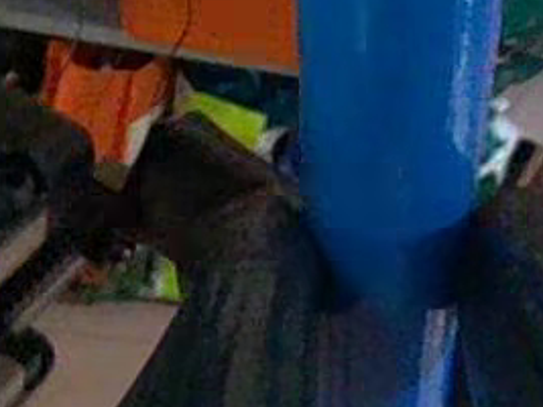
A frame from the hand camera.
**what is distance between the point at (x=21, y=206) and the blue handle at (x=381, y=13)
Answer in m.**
0.074 meters.

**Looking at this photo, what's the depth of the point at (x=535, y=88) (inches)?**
35.0 inches.

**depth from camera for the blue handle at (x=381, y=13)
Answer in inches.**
2.9 inches.

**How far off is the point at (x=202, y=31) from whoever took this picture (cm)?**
87.2 centimeters.

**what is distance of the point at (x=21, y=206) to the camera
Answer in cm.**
12.7 centimeters.

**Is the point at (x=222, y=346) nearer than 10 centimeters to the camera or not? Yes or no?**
Yes.

